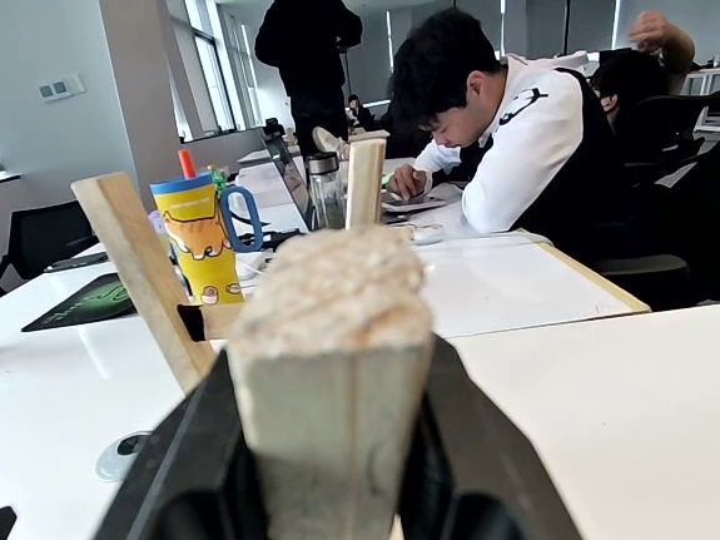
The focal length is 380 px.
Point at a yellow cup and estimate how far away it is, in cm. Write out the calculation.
Position in the image: (187, 203)
Edge pixels: (176, 249), (227, 234)
Size in the image = √((227 − 176)² + (249 − 234)²) = 53 px
Actual size ≈ 7.4 cm
Depth = focal length × actual size / size in the image = 380 × 7.4 / 53 = 53.1 cm
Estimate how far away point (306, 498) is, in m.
0.07
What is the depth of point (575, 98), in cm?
68.8
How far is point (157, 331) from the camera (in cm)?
16.2
